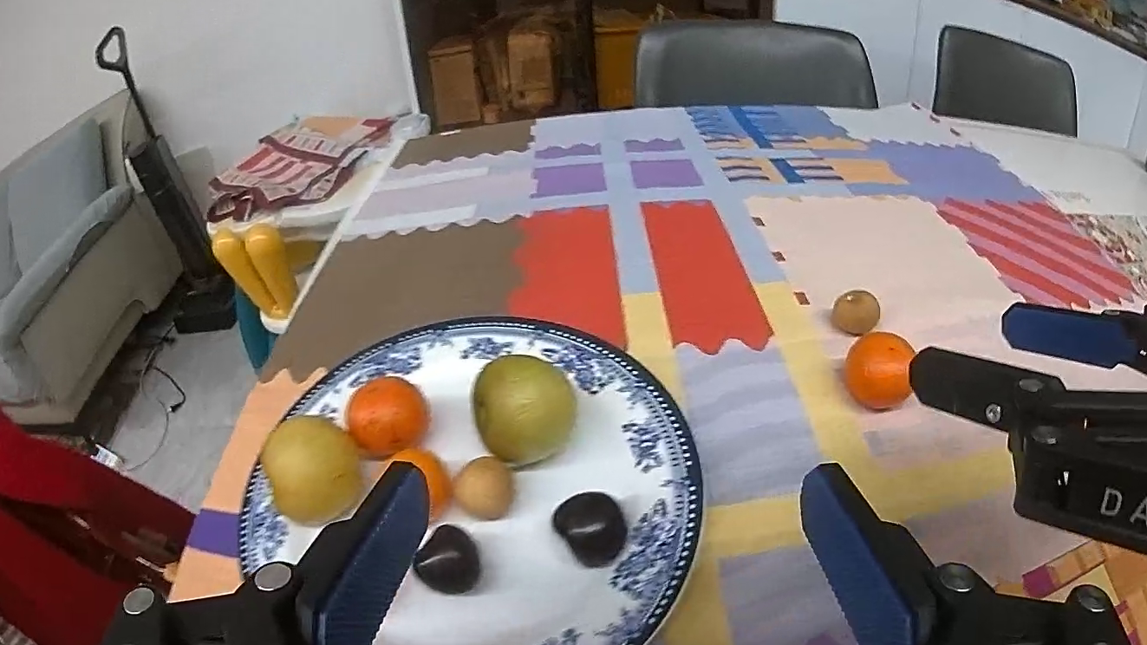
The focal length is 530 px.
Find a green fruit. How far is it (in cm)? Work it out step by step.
Position in the image: (522, 395)
Edges: (524, 355), (524, 464)
Span in the image = 464 - 355 = 109 px
True span: about 4.5 cm
Distance from the camera = focal length * true span / span in the image = 530 * 4.5 / 109 = 21.9 cm
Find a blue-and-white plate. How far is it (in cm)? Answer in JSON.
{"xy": [545, 630], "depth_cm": 17.0}
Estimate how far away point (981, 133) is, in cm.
59.0
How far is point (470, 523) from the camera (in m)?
0.211
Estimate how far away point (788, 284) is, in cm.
33.4
